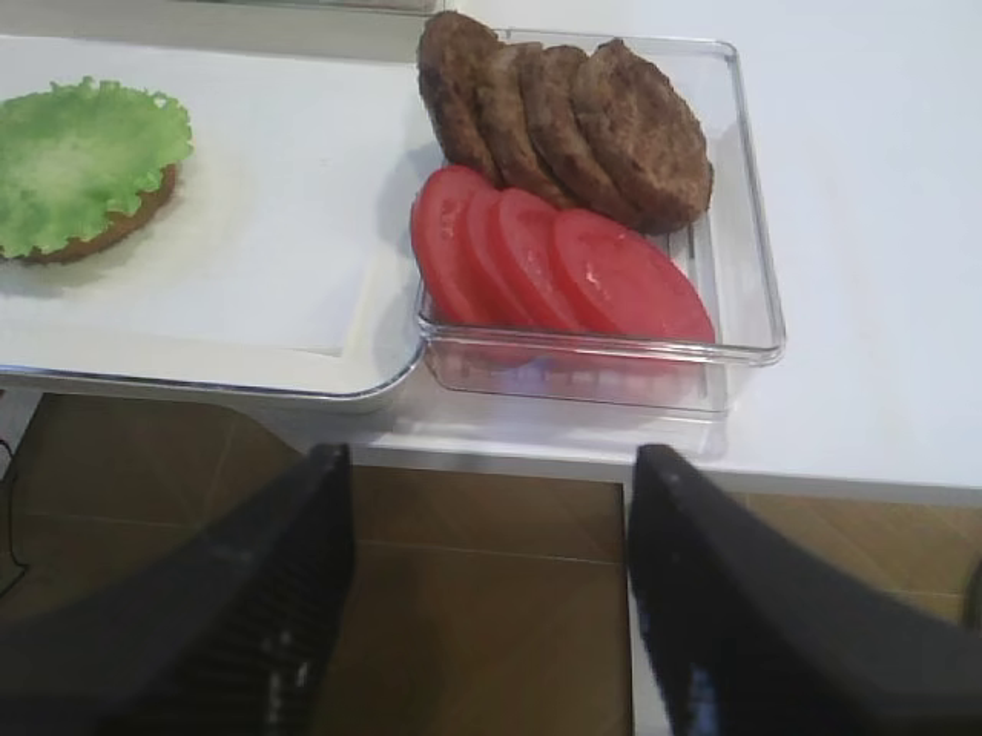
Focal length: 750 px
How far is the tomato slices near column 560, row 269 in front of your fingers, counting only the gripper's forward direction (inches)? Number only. 6.5
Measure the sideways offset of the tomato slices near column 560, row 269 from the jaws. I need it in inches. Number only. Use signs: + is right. +1.0
